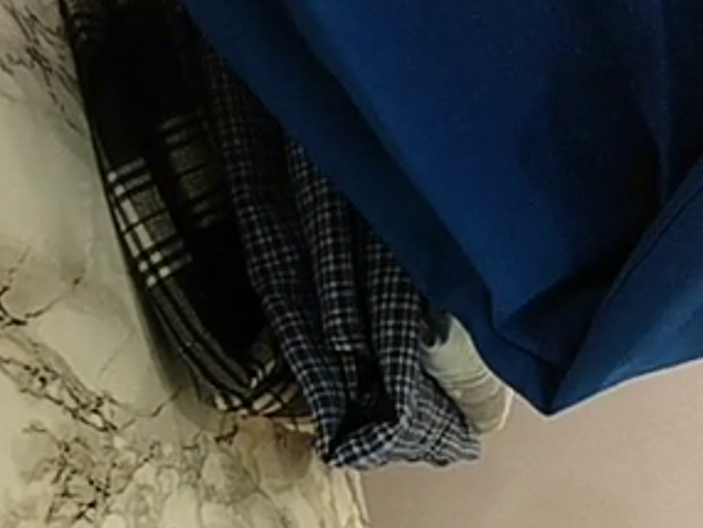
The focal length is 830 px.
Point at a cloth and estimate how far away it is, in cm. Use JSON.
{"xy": [127, 28], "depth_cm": 26.8}
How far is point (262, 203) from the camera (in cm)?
26.6
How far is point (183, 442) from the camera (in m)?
0.277
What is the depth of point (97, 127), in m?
0.264
